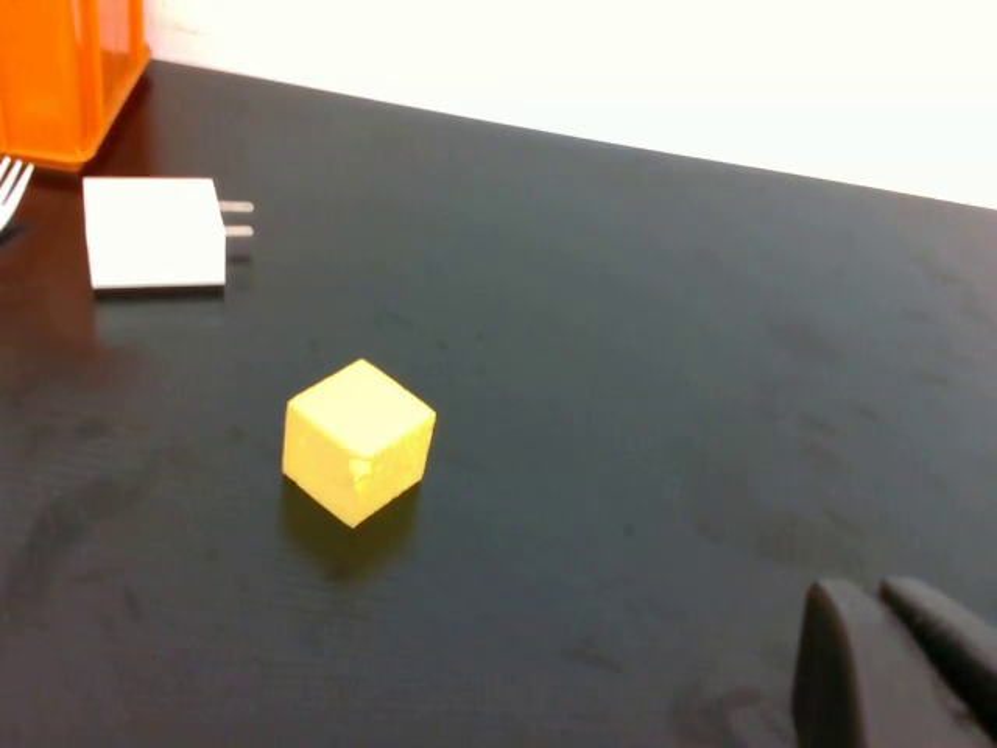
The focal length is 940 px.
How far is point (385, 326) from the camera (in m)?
0.41
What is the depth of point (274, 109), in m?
0.52
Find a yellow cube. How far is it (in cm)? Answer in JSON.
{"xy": [359, 440], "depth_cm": 31.3}
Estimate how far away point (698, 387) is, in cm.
43.1
